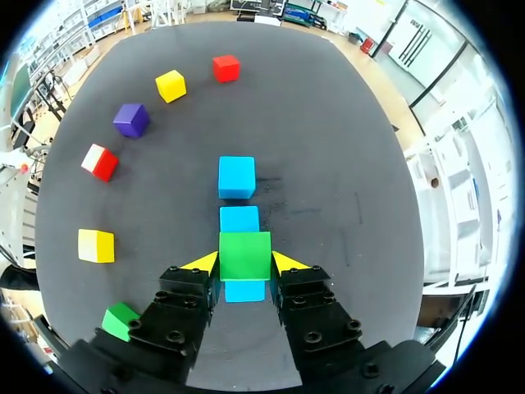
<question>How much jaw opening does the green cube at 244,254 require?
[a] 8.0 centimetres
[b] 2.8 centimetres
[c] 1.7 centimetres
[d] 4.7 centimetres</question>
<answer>b</answer>
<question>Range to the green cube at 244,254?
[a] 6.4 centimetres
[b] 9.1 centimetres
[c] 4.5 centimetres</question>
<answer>b</answer>
